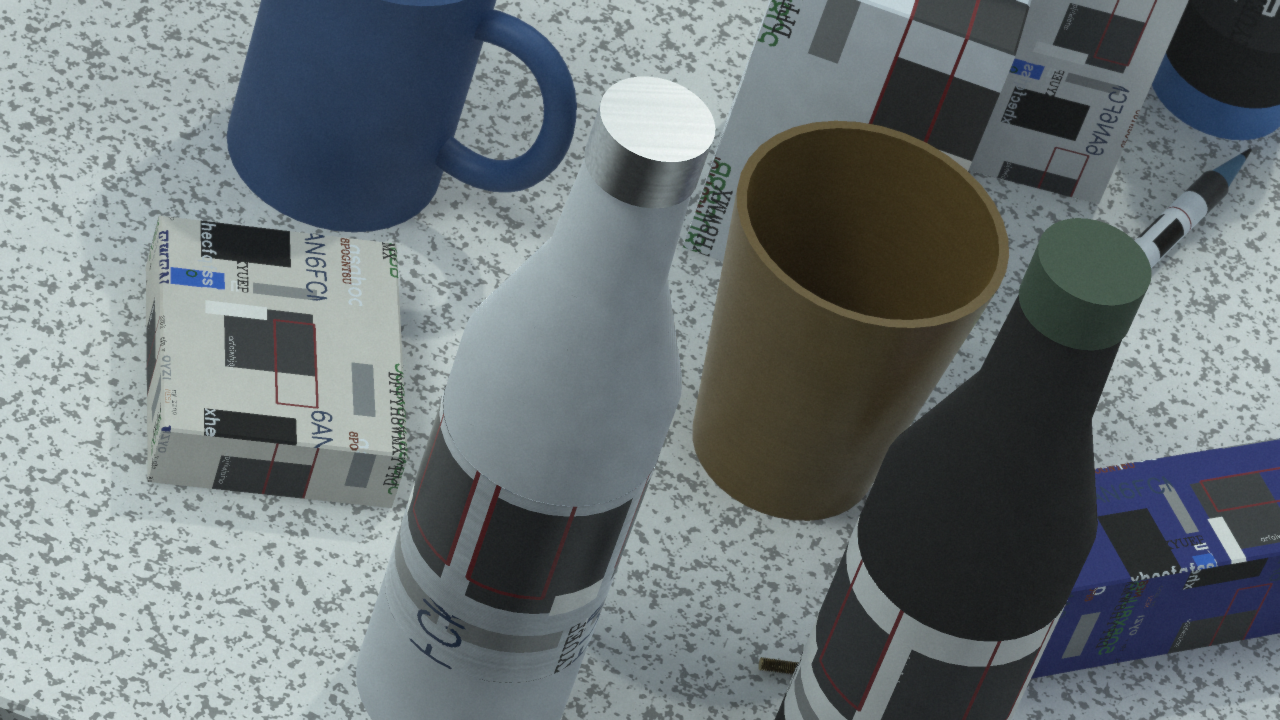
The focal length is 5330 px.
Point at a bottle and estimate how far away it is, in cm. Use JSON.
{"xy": [980, 509], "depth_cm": 138.5}
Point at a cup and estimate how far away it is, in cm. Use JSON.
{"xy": [814, 360], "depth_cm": 152.2}
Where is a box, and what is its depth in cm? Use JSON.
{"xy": [274, 363], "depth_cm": 154.2}
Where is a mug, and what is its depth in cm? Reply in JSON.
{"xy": [380, 107], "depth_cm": 158.0}
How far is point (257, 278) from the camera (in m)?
1.56
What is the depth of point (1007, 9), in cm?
157.7
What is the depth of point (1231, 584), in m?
1.57
